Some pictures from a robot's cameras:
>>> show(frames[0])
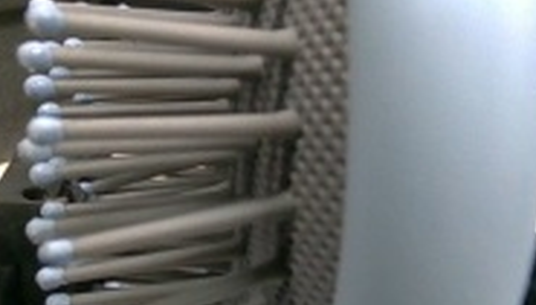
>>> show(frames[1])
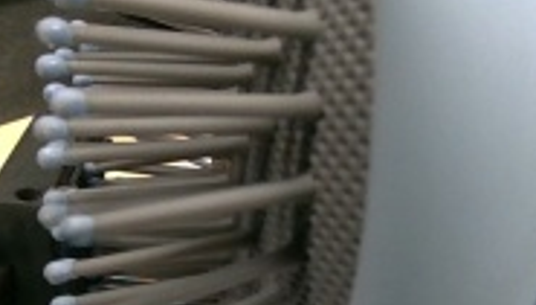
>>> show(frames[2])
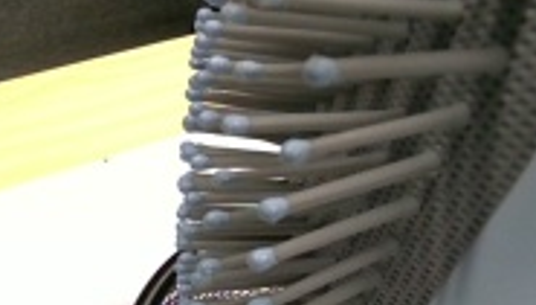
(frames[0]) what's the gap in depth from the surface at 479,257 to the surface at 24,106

Around 52.1 inches, I think.

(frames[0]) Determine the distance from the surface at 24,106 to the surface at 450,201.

My estimate is 57.0 inches.

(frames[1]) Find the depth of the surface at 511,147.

2.1 inches.

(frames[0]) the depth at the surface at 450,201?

Its depth is about 2.1 inches.

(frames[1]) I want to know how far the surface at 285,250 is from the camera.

It's 2.8 inches away.

